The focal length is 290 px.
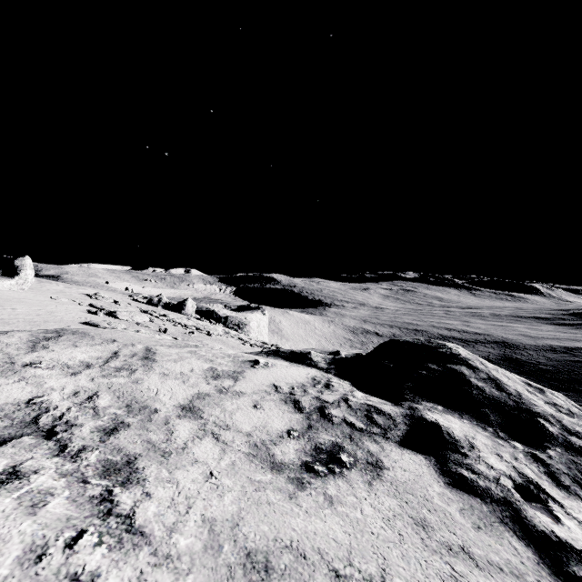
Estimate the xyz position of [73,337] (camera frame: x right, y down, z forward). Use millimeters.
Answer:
(-6502, 1398, 8688)

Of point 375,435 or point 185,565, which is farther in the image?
point 375,435

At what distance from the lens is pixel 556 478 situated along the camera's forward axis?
19.3 ft

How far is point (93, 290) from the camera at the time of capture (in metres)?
36.1

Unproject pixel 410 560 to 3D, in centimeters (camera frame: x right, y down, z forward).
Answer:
(148, 333, 360)

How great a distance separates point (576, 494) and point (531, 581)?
10.3 feet

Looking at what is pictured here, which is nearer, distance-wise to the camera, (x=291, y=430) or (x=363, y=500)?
(x=363, y=500)

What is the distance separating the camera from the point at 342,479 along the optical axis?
4.80 metres

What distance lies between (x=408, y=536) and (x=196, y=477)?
3.03 m

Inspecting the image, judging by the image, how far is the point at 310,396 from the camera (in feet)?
24.1

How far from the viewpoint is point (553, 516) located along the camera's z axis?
4.84 m

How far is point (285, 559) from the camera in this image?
3.25m

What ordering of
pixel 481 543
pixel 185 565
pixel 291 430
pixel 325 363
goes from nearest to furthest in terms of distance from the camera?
1. pixel 185 565
2. pixel 481 543
3. pixel 291 430
4. pixel 325 363

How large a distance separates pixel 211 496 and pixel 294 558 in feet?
4.15

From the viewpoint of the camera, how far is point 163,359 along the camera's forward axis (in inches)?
322

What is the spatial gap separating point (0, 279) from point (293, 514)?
75.5ft

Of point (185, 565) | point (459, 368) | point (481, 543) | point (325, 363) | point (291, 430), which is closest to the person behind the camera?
point (185, 565)

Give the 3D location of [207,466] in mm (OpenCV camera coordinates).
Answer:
(-1272, 2676, 4449)

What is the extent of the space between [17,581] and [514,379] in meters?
12.6

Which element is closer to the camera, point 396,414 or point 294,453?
point 294,453

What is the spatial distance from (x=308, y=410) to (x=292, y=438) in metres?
1.15

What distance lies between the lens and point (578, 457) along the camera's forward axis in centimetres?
655

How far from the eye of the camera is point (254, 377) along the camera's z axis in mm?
8086
